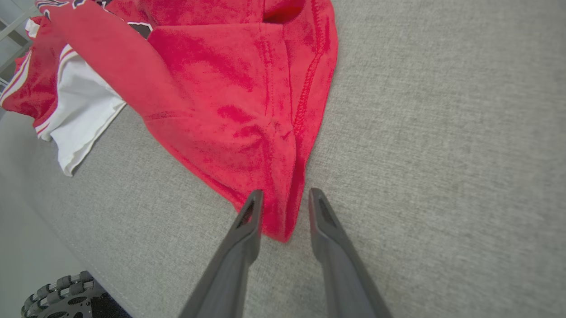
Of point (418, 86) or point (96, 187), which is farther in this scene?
point (96, 187)

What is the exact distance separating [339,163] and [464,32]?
0.108m

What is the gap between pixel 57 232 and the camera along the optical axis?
0.174 metres

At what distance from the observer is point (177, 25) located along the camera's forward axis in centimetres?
19.5

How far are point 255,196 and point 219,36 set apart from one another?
0.419 ft

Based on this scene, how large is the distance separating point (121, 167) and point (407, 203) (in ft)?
0.643

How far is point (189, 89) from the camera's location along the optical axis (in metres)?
0.159

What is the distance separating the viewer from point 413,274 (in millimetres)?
83

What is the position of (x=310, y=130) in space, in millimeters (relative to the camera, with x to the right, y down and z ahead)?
(15, -15, 125)

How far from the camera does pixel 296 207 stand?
109 millimetres

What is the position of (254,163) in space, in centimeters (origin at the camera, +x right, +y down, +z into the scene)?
(-1.5, 0.3, 11.7)

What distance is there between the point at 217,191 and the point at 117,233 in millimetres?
85

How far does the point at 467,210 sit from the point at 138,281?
0.572ft

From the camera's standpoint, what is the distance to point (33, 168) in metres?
0.224

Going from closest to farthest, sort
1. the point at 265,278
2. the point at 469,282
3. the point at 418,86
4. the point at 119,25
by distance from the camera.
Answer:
the point at 469,282, the point at 265,278, the point at 418,86, the point at 119,25

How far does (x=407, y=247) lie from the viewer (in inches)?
3.45

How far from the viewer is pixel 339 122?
0.124 metres

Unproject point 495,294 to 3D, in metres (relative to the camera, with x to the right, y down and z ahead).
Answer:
(0.075, 0.047, 0.072)

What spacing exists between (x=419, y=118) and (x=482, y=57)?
0.051 meters

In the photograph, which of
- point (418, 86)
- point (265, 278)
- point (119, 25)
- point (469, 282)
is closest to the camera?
point (469, 282)

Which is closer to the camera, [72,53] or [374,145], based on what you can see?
[374,145]

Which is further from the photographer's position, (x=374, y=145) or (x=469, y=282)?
(x=374, y=145)

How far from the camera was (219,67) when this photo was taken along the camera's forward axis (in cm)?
16.1
